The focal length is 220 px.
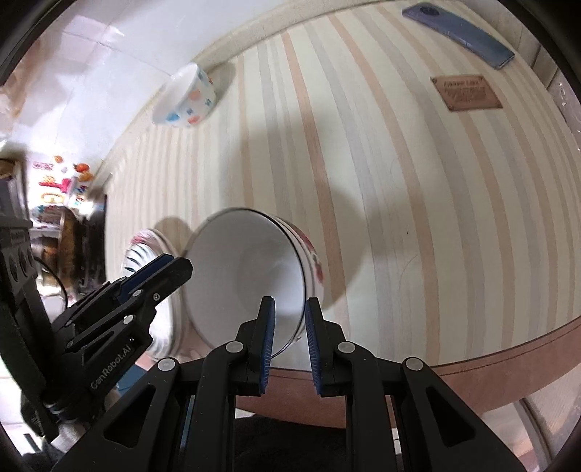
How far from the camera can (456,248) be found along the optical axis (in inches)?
5.50

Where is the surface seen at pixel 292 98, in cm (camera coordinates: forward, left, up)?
(21.0, -0.3, 16.1)

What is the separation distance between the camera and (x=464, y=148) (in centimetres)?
13.2

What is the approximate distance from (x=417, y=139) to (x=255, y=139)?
16.8 centimetres

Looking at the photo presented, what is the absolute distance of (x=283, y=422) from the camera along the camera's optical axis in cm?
21.0

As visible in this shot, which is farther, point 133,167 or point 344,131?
point 133,167

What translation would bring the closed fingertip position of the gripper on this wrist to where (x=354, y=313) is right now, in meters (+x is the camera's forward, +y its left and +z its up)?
(0.050, -0.053, -0.020)

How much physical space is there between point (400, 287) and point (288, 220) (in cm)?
11.5

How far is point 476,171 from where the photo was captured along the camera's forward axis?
0.421 feet

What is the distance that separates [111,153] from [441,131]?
684 millimetres

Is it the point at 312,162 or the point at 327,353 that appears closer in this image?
the point at 327,353

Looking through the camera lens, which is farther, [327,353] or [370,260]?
[370,260]

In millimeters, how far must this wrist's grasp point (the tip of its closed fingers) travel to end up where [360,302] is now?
76

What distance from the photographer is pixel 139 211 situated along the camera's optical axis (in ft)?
1.197

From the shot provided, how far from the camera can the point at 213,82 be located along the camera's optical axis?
27.8 cm

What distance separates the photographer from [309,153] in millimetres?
201

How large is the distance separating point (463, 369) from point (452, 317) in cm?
5.4

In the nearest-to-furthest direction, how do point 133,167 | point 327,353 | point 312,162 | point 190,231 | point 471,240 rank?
1. point 327,353
2. point 471,240
3. point 312,162
4. point 190,231
5. point 133,167

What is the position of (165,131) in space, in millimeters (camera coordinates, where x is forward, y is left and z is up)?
(336, 234, 214)

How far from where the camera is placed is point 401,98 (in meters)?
0.157

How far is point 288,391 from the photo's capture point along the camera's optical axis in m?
0.205

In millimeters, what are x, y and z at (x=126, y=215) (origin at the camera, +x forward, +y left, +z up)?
(400, 360, 66)

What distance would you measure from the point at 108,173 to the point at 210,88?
0.505m

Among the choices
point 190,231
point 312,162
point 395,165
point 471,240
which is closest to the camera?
point 471,240

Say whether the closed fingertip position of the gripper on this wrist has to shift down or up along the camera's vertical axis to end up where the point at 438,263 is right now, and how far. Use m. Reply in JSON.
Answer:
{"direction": "up", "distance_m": 0.023}

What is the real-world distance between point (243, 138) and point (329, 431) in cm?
34.5

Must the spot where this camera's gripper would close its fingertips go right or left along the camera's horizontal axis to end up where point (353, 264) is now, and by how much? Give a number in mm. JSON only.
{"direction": "right", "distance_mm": 51}
